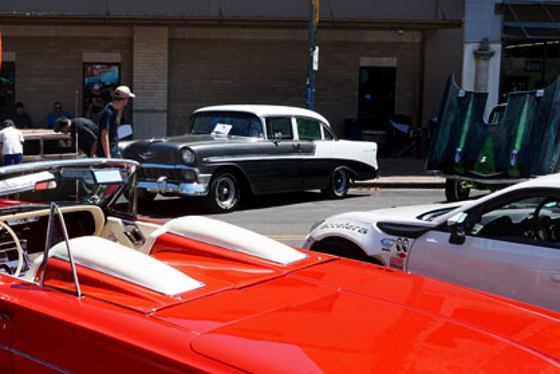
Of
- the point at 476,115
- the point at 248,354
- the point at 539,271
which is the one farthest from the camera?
the point at 476,115

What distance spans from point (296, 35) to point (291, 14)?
54.8 inches

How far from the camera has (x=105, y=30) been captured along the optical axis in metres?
24.0

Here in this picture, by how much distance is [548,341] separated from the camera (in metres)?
4.32

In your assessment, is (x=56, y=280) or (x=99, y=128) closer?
(x=56, y=280)

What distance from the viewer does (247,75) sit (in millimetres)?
24875

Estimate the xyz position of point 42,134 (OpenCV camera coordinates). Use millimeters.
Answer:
(-4370, -976, 16772)

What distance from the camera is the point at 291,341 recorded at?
390cm

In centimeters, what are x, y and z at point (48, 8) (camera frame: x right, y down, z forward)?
(-570, -443, 2262)

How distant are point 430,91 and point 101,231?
20.9 m

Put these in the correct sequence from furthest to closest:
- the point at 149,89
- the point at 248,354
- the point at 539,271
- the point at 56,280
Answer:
1. the point at 149,89
2. the point at 539,271
3. the point at 56,280
4. the point at 248,354

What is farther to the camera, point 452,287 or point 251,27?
point 251,27

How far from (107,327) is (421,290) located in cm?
175

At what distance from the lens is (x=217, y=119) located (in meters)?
15.2

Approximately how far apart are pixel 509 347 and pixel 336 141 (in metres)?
12.3

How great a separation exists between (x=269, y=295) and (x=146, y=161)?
926cm

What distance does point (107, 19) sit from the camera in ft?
74.2

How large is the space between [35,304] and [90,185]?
48.8 inches

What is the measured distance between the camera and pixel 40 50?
2392 centimetres

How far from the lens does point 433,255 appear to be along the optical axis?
21.6ft

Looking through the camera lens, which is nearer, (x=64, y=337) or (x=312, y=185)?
(x=64, y=337)

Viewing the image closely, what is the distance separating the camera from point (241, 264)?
5.10 meters

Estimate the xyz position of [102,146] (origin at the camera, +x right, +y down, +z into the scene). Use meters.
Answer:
(-3.10, -0.71, 16.07)
